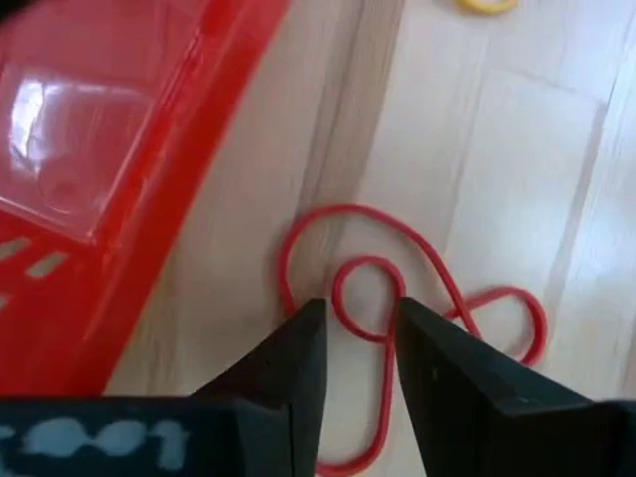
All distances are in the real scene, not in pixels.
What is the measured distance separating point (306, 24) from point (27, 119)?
7.0cm

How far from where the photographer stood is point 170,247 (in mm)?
107

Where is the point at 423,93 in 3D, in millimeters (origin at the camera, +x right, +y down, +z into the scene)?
(29, -40, 117)

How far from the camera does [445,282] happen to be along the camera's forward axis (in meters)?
0.123

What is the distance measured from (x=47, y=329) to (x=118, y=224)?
0.029 metres

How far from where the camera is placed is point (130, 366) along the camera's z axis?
0.109 m

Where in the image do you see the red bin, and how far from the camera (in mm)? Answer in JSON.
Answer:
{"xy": [57, 199], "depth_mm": 102}

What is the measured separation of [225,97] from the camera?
10.6cm

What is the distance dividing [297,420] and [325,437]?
0.219ft

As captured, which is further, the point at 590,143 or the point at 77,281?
the point at 590,143

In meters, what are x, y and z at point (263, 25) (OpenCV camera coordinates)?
(-0.014, -0.053, 0.106)

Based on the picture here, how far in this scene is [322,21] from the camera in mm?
108

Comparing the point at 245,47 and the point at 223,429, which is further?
the point at 245,47

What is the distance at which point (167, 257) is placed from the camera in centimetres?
10.8

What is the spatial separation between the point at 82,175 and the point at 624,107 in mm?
161

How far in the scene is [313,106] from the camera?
4.31 inches

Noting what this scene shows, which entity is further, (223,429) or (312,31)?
(312,31)

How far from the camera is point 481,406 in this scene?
0.200 ft
